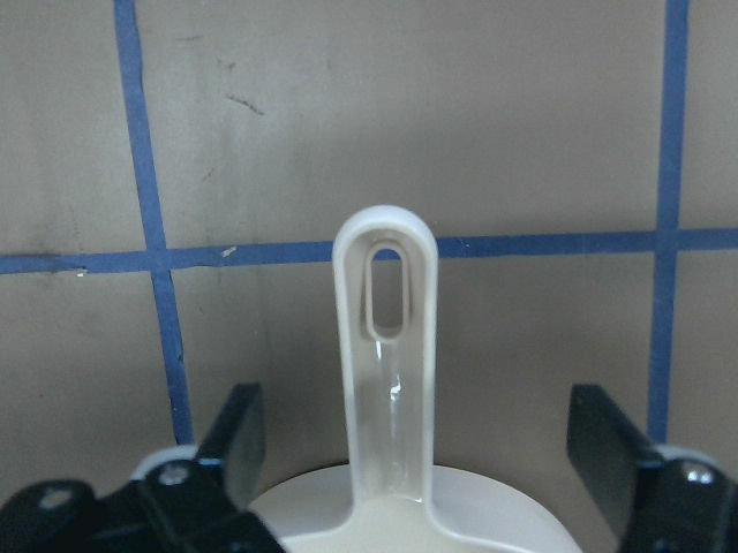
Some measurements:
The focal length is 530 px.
Question: the camera and point (x=343, y=35) more than 0.5 meters apart? (Y/N)
Answer: N.

Question: Need depth of point (x=442, y=209) from the camera. Report lengths in meters. Just the number.
Answer: 0.246

Question: What's the as-the-crow-flies distance from point (x=52, y=525) to point (x=641, y=342)? Report lengths in meters. Just the number.
Answer: 0.241

Question: Say whether point (x=641, y=342) is located less than 0.5 meters from the camera that shot this. (Y/N)
Answer: Y.

Question: Range to point (x=52, y=525)? Report lengths in meters. Just the number.
Answer: 0.091

